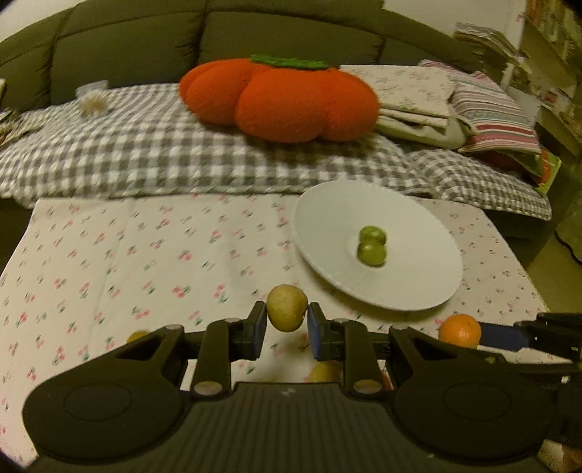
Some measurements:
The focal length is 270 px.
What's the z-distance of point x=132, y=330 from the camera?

approx. 0.205 metres

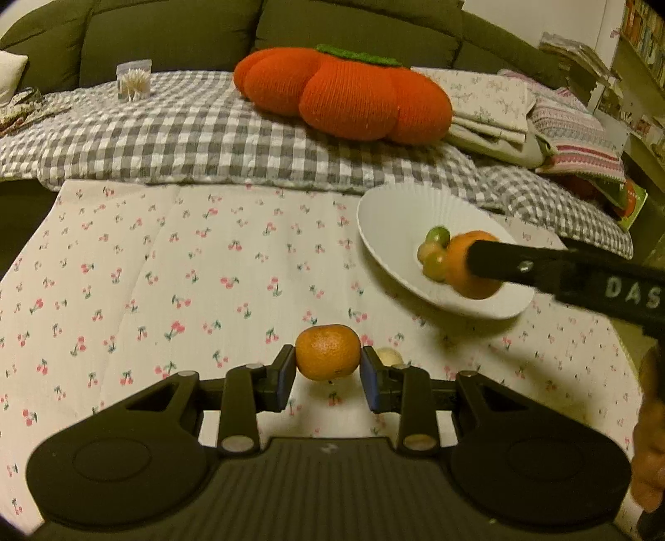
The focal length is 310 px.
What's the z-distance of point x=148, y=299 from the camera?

approx. 0.227 metres

